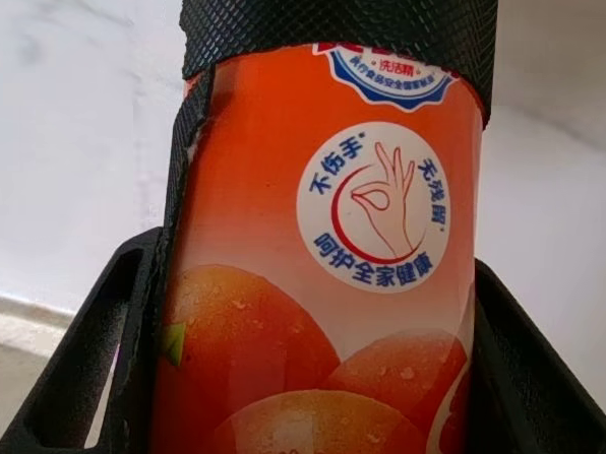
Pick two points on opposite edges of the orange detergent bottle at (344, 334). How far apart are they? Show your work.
Real size ≈ 4.8 cm
Endpoints: (162, 323), (470, 342)
Size in the image = √((470 − 162)² + (342 − 323)²) = 309 px
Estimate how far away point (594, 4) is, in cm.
18.0
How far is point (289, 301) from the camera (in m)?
0.09
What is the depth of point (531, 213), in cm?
25.5
